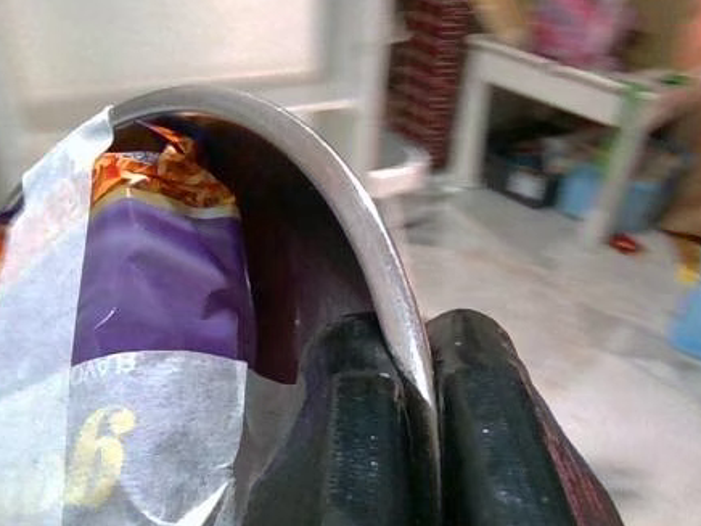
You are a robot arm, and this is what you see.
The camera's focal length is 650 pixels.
1. What depth does the camera see the surface at [397, 436] at? Roughly is fine. Spell it out.
six centimetres
2. Let me know the depth of the surface at [145, 325]. Roughly is fine. Spell it out.
twelve centimetres
3. Roughly how far is the surface at [217, 232] from the purple snack packet at [145, 406] in the actual scene? Roughly is fine. Spell it out.
four centimetres
4. Check whether the distance from the camera to the purple snack packet at [145, 406] exceeds 5.2 centimetres.
yes
5. Tell me the distance between the camera and the surface at [140, 491]. Roughly is fine. Spell it out.
ten centimetres
6. Tell me whether the surface at [57, 410] is closer to the camera than the surface at [217, 232].
yes
7. Estimate depth: the surface at [171, 148]. Roughly is fine. Spell it out.
fourteen centimetres
